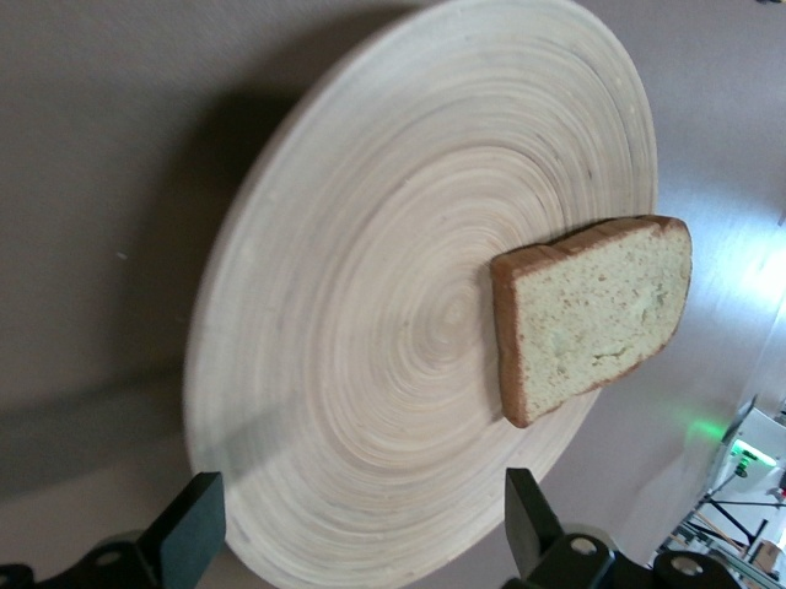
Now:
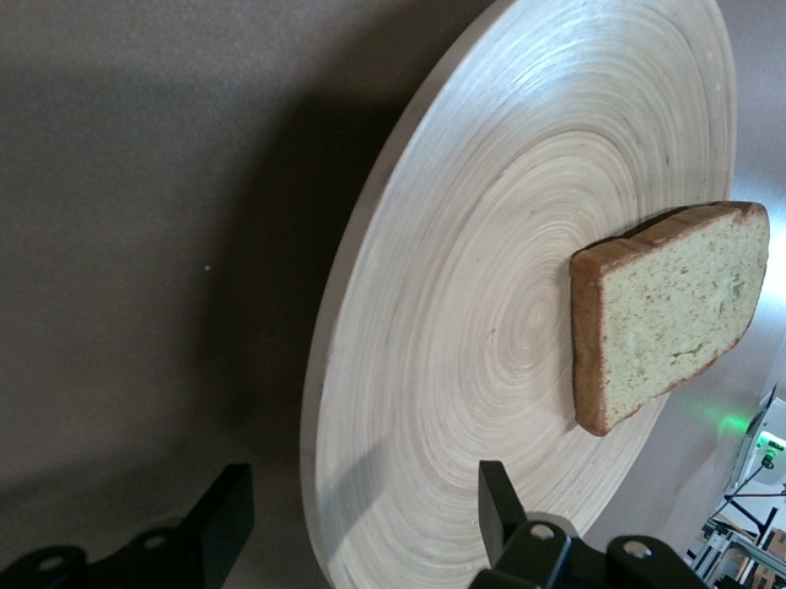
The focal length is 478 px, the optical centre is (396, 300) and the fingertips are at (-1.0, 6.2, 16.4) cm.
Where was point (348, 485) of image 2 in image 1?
[237, 444]
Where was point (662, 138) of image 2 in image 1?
[582, 154]
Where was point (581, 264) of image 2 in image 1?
[497, 267]
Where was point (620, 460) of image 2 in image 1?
[547, 452]
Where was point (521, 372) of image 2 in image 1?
[440, 364]
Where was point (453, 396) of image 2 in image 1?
[364, 381]
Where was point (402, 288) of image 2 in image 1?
[291, 280]
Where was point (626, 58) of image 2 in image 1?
[532, 83]
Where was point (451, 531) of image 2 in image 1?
[361, 503]
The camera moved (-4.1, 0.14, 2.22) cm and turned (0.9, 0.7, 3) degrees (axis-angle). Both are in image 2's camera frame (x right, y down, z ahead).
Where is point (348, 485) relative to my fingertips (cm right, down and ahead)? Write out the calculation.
In image 1: (237, 444)
Lens distortion: small
Corrected for the turn = (237, 444) rotated by (-0.9, -0.7, -3) degrees = (238, 461)
Disparity in x = 238 - 348 = -110 px
Pixels from centre = 238 - 396 = -158 px
Depth = (focal length * move right - pixels from centre * move ahead) / disparity = (478 * (-4.1) - (-158) * 2.22) / (-110) = (-1959.8 - (-350.76)) / (-110) = -1609.04 / (-110) = 14.6 cm
Right of the camera = (x - centre x) * depth / focal length = (348 - 396) * 14.6 / 478 = -1.5 cm
Down from the camera = (y - centre y) * depth / focal length = (485 - 300) * 14.6 / 478 = 5.7 cm
From the fingertips = (right, down, depth) - fingertips = (-1.5, 5.7, 14.6) - (-1.0, 6.2, 16.4) = (-0.5, -0.5, -1.8) cm
Would the fingertips close on that exact spot? yes
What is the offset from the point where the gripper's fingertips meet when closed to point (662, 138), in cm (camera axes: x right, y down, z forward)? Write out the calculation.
In image 1: (582, 154)
Lens distortion: small
Corrected for the turn = (582, 154) rotated by (-0.9, -0.7, -3) degrees = (567, 154)
Disparity in x = 567 - 662 = -95 px
Pixels from centre = 567 - 396 = 171 px
Depth = (focal length * move right - pixels from centre * move ahead) / disparity = (478 * (-4.1) - 171 * 2.22) / (-95) = (-1959.8 - 379.62) / (-95) = -2339.42 / (-95) = 24.6 cm
Right of the camera ~ 13.9 cm
Down from the camera ~ -8.5 cm
From the fingertips = (right, down, depth) - fingertips = (13.9, -8.5, 24.6) - (-1.0, 6.2, 16.4) = (14.9, -14.7, 8.2) cm
Would the fingertips close on that exact spot? no
